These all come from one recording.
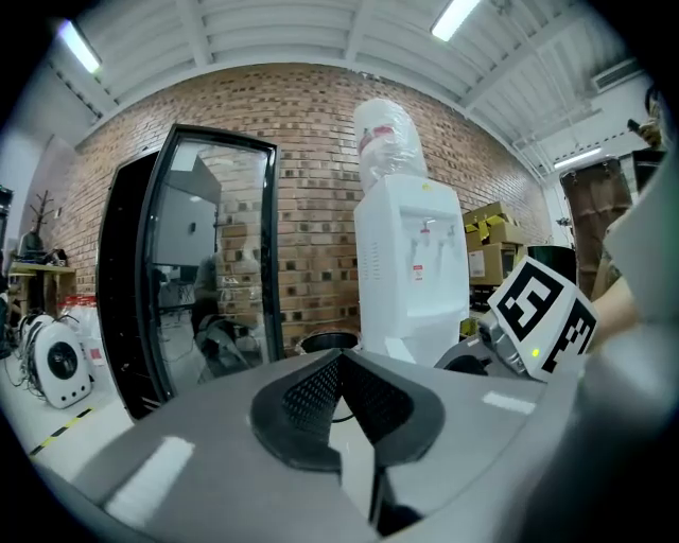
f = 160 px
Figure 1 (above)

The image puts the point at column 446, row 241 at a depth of 44.8 cm.
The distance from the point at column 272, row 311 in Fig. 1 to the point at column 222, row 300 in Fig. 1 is 15.3 cm.
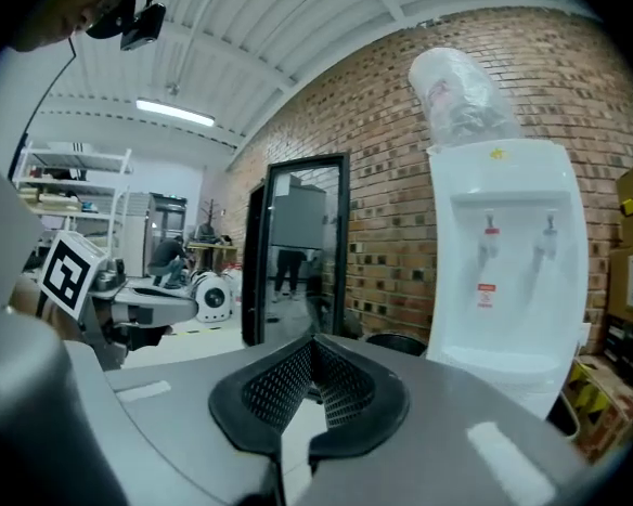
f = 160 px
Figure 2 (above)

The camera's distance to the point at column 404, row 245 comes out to 67.6 cm.
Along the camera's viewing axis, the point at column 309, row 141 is 117.4 cm out.
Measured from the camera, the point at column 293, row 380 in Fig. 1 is 6.2 cm away.
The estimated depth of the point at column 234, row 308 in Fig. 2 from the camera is 141.9 cm.
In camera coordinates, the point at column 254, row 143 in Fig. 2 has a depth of 198.6 cm.
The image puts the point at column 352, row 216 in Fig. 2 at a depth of 87.4 cm.
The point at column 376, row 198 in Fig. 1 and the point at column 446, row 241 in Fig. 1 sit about 25.8 cm from each other.
